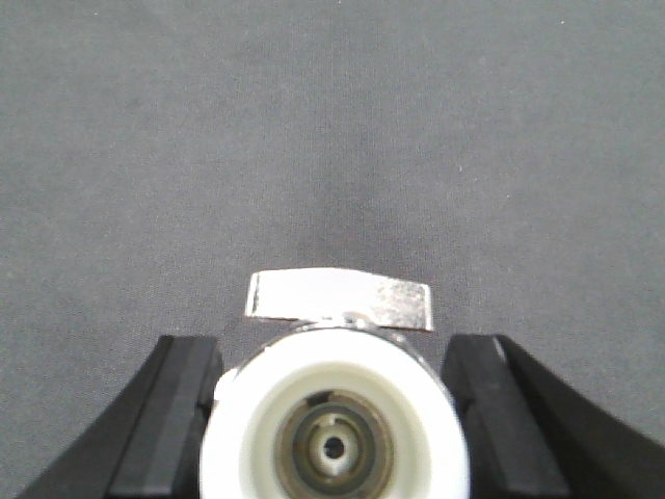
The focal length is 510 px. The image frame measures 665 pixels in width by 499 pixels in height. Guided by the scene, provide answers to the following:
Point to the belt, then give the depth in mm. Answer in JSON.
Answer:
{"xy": [334, 126], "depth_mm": 486}

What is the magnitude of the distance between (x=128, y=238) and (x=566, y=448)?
41.2 centimetres

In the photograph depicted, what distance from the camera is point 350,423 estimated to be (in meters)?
0.097

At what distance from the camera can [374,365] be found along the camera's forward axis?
0.094m

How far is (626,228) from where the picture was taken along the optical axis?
1.424 ft

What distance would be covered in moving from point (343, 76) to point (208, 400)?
18.10 inches

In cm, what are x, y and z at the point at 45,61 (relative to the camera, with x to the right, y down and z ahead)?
(-29.3, -17.5, 53.0)

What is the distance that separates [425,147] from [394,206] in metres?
0.070

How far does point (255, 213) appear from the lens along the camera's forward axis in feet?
1.455

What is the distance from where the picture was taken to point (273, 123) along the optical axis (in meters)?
0.489

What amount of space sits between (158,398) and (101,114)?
471mm

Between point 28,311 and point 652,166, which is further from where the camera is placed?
point 652,166

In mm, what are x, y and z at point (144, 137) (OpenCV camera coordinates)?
(-174, -89, 482)

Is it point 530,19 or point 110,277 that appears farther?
point 530,19

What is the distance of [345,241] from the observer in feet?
1.428

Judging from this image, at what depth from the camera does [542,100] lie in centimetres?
49.6

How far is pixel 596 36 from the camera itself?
52.9 cm

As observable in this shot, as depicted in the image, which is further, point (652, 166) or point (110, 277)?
point (652, 166)
